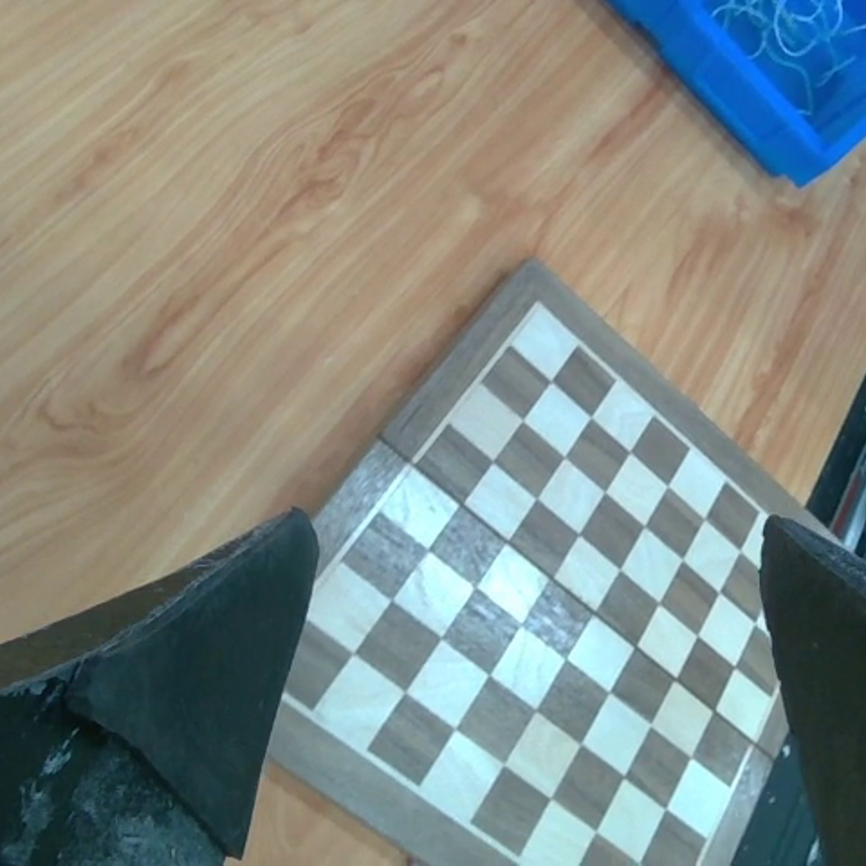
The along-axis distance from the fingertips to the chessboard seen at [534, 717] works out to 0.056 meters.
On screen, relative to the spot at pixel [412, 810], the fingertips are higher.
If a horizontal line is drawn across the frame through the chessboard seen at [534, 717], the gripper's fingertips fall above it.
